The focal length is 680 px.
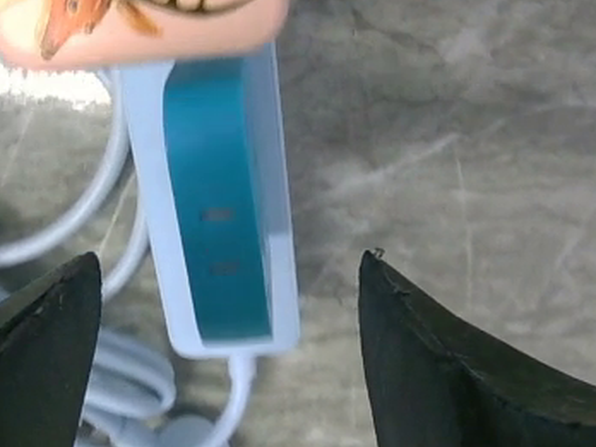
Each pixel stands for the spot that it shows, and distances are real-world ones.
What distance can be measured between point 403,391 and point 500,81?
0.137 metres

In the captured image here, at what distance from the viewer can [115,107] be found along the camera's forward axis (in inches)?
8.28

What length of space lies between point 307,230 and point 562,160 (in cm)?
8.7

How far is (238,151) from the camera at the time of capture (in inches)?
5.18

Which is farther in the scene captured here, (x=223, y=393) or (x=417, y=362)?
(x=223, y=393)

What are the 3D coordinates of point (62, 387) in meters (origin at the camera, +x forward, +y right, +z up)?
(0.121, -0.043, -0.030)

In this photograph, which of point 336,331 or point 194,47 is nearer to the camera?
point 194,47

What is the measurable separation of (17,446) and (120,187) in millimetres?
137

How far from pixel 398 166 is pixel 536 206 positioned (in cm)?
5.0

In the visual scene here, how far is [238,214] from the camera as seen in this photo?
5.39 inches

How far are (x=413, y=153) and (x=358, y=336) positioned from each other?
76 millimetres

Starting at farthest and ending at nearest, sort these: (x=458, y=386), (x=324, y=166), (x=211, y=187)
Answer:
(x=324, y=166), (x=211, y=187), (x=458, y=386)

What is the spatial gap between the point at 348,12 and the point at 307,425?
0.541 feet

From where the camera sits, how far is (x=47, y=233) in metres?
0.224

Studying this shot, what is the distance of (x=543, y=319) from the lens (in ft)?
0.836

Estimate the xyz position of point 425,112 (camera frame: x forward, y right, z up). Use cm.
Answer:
(21.7, 4.0, 3.6)

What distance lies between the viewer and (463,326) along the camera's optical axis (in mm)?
105

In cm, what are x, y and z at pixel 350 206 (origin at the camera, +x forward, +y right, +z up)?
(23.2, 1.7, 0.6)

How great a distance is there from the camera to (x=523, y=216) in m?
0.235

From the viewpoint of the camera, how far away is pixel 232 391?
0.808 feet

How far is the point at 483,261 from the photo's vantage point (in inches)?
9.57

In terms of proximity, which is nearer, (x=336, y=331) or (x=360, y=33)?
(x=360, y=33)

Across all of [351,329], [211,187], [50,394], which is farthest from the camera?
[351,329]
